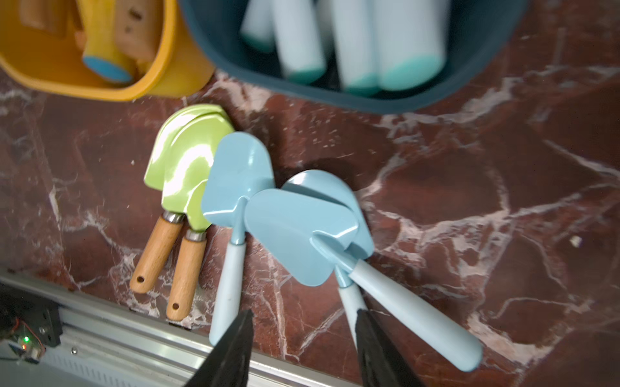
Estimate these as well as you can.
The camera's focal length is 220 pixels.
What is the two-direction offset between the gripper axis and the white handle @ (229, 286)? Left: 7 cm; down: 8 cm
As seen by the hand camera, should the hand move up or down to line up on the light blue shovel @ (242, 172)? Up
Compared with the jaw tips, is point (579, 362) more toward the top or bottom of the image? Bottom
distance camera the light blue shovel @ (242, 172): 18 cm
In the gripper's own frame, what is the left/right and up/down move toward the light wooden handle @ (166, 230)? Left: 14 cm; down: 4 cm
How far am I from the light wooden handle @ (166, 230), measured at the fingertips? 18 cm
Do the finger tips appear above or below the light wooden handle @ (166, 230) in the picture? Below
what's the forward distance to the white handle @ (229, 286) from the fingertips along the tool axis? 9 cm
